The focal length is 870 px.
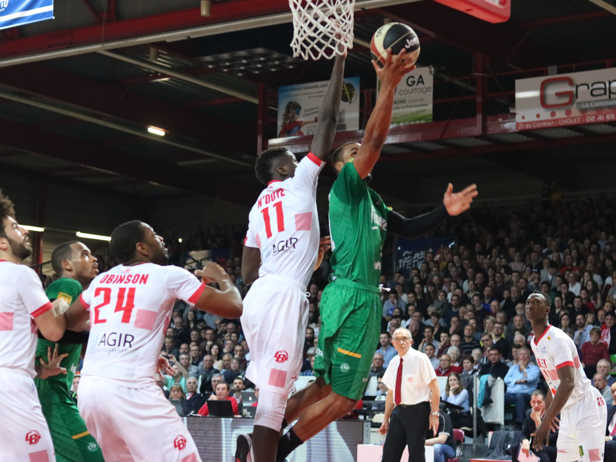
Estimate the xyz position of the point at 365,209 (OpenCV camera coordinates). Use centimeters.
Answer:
(41, -15, 621)

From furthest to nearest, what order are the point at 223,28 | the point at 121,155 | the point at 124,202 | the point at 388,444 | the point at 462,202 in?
the point at 124,202, the point at 121,155, the point at 223,28, the point at 388,444, the point at 462,202

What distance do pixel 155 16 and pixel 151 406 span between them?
11.5 meters

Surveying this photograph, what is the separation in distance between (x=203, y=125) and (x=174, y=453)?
18.7 meters

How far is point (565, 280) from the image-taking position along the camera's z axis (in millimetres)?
17960

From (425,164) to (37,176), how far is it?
13.7m

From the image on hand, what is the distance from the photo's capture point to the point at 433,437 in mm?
13350

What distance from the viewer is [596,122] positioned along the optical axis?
16146 mm

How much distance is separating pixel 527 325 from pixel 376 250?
11.6 meters

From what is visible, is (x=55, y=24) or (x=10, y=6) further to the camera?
(x=55, y=24)

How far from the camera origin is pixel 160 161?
27.4 meters

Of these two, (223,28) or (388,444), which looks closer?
(388,444)

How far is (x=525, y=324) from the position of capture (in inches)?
665

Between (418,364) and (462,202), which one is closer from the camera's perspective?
(462,202)

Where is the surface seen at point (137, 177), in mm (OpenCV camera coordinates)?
(-5199, -1625, 26730)

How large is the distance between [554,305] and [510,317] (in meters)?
0.91

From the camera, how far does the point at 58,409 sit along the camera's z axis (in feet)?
20.4

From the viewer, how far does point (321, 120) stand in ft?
19.6

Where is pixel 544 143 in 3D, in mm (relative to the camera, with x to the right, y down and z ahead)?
(5210, -1936, 19149)

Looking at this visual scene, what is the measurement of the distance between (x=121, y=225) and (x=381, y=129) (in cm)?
182

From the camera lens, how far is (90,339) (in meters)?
5.27

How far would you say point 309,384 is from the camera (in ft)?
20.7

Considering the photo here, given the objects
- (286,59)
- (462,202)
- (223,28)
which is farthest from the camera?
(286,59)
